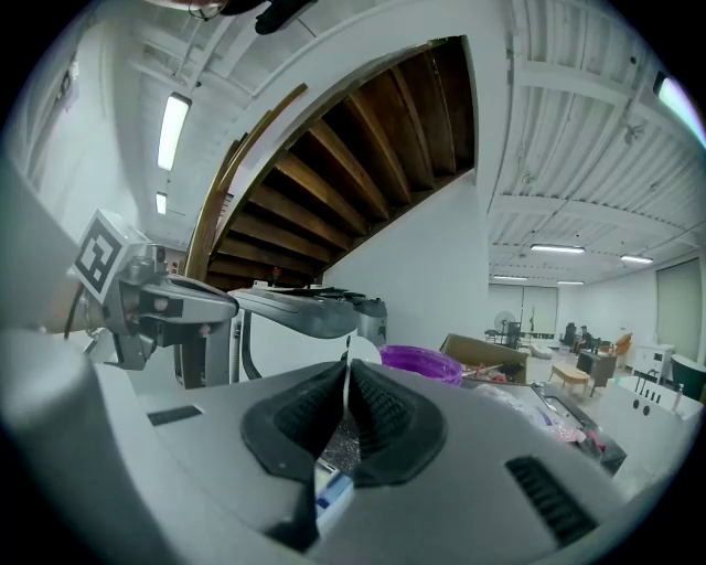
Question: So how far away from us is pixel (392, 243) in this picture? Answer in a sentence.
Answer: The depth of pixel (392, 243) is 5.6 feet.

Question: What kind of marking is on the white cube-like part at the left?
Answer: It has a black-and-white square marker pattern, like a fiducial tag.

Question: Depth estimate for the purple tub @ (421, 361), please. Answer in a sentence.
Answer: The purple tub @ (421, 361) lies at roughly 1.1 feet from the camera.

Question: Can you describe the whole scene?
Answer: A gripper with black, ridged fingers fills the foreground, with another robotic device bearing a black-and-white marker to its left. Behind it are a purple tub, a cardboard-coloured box and a staircase seen from below. On the right, a large white room with ceiling lights stretches back to chairs and other furniture.

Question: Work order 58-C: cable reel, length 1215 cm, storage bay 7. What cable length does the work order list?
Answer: The work order lists a length of 1215 cm.

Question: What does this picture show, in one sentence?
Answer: It is a wide fisheye view from a gripper with dark jaws, looking into a bright white room with the brown underside of a staircase overhead.

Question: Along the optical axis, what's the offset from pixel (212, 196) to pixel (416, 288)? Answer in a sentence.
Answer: The camera's distance to pixel (416, 288) is greater than its distance to pixel (212, 196) by 1.9 feet.

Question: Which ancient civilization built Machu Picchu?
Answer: The Inca

